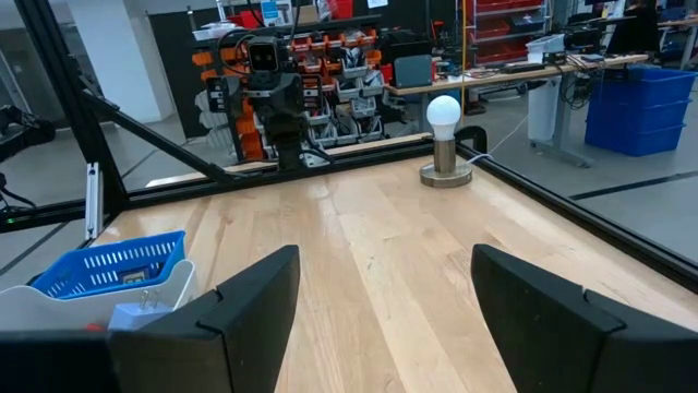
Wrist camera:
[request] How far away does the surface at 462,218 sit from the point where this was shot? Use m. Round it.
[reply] 0.53 metres
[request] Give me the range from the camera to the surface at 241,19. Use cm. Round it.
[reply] 220 centimetres
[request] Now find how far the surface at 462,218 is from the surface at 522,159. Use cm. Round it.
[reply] 283 centimetres
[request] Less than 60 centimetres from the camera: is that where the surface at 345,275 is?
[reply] Yes
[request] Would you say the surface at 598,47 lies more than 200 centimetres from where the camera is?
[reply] Yes
